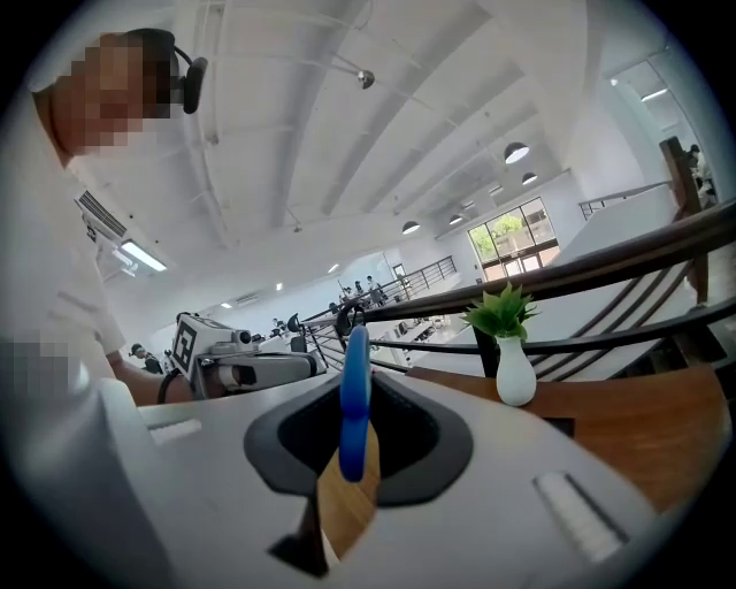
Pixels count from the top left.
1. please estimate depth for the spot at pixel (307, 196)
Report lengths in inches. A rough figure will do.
about 151 inches
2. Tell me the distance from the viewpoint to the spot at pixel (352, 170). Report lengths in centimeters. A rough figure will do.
about 351 centimeters
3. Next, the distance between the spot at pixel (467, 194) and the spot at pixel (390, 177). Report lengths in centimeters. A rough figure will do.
about 290 centimeters
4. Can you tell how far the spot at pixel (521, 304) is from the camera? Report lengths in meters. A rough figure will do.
about 0.29 meters
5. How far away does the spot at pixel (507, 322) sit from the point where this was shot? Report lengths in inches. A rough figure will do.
about 12 inches
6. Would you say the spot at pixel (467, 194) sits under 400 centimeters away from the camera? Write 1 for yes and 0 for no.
0
